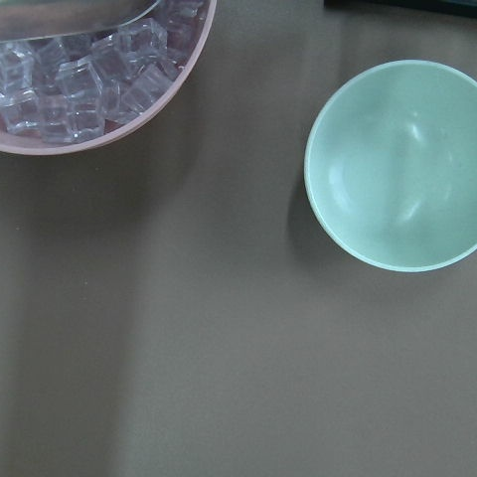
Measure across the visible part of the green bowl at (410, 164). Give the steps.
Actual size ≈ 13.7 cm
Opposite edges: (410, 60), (410, 271)
Size in the image = 271 - 60 = 211 px
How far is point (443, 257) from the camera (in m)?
0.304
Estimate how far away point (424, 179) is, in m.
0.342
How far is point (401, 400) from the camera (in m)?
0.357
